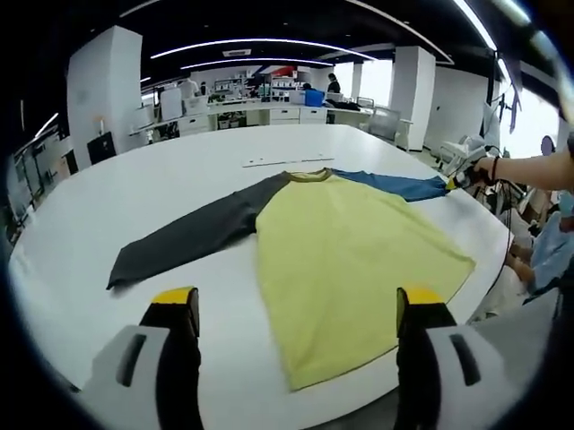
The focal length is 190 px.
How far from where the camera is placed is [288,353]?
0.154m

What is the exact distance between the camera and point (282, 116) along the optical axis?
7.193ft

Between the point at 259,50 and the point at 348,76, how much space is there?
3255 mm

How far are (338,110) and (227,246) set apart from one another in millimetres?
2691

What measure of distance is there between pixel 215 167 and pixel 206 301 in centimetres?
42.5

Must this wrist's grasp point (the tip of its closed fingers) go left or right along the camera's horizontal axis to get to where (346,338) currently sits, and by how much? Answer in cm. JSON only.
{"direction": "right", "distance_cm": 5.9}

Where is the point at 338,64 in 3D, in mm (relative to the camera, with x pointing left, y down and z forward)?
(-1660, -5594, 5554)

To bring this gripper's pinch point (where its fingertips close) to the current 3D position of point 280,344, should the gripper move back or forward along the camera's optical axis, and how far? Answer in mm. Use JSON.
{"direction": "forward", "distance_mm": 38}

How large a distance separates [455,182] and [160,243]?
27.82 inches

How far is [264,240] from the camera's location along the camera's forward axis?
0.286m

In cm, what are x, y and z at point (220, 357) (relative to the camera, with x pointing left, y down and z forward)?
(7.9, 15.5, 14.1)

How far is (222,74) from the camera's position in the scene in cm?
503.5

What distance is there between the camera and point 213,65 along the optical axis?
4677 mm

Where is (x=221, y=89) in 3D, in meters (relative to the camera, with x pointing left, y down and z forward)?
(2.555, -4.167, 5.165)

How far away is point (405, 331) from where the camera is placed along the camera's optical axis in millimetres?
67

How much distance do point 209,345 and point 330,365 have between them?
130 mm

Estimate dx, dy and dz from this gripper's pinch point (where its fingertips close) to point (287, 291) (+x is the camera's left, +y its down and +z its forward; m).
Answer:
(0.007, 0.050, 0.094)

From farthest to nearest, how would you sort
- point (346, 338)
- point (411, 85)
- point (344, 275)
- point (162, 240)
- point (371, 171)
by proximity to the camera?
point (411, 85)
point (371, 171)
point (162, 240)
point (344, 275)
point (346, 338)

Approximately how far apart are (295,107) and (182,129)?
1446 mm

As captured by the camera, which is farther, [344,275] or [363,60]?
[363,60]

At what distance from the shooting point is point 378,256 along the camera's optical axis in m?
0.266

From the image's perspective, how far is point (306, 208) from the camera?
14.12 inches

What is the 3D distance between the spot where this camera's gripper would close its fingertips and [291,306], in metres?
0.100

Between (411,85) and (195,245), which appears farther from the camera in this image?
(411,85)

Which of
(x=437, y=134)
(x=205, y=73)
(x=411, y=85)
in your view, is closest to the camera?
(x=411, y=85)

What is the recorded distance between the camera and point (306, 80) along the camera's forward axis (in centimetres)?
453.4

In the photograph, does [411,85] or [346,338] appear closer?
[346,338]
